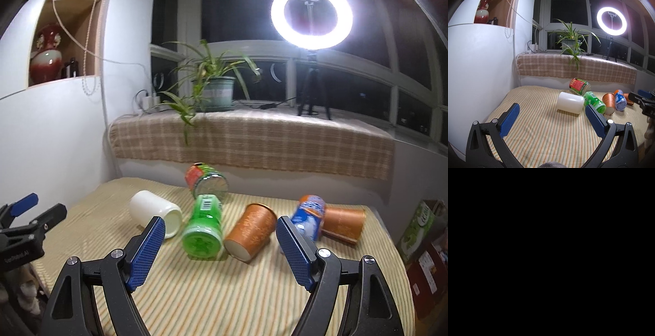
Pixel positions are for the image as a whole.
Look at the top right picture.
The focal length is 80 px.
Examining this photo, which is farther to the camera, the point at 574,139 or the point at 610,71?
the point at 610,71

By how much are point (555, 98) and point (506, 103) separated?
0.791 ft

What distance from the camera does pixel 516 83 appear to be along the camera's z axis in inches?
21.37

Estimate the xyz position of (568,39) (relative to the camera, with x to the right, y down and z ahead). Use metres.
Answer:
(0.114, -0.294, 0.484)

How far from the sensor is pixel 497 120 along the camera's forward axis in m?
0.06

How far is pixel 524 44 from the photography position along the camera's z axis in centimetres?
57.1

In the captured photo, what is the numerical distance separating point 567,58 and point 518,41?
0.37m

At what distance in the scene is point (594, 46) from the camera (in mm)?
1020

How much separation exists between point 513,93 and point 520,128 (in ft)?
0.82

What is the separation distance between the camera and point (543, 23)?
0.95 metres

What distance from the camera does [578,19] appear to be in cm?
88.4

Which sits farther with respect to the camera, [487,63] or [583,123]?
[487,63]

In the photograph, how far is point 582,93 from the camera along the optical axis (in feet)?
1.19

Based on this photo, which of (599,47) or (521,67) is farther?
(599,47)

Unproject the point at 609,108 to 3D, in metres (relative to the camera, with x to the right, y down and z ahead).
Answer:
(0.234, 0.110, 0.247)

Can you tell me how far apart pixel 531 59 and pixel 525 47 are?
22.4 centimetres

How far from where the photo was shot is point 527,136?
0.20 meters
